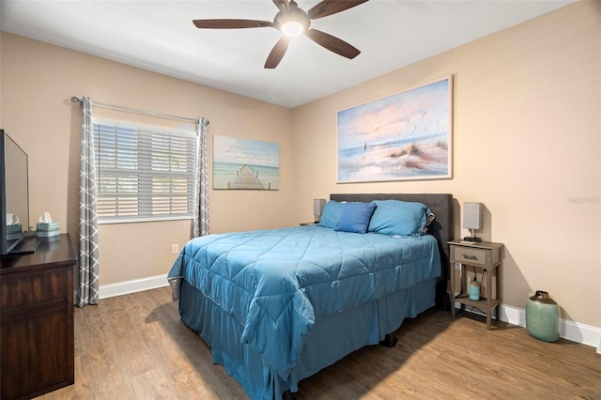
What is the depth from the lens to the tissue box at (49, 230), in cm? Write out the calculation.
Edge pixels: (35, 230), (59, 229)
Real size across the view ≈ 21.8 cm
Apparent size = √((59 - 35)² + (230 - 229)²) = 24 px
Focal length ≈ 270 px
Distance from the camera = focal length · real size / apparent size = 270 · 21.8 / 24 = 245.2 cm
